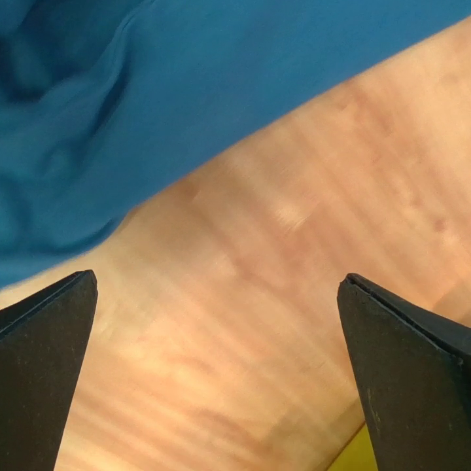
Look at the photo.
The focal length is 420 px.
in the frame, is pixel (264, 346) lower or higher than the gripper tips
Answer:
Lower.
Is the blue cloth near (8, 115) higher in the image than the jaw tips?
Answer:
Yep.
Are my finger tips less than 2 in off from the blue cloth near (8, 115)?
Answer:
Nope.
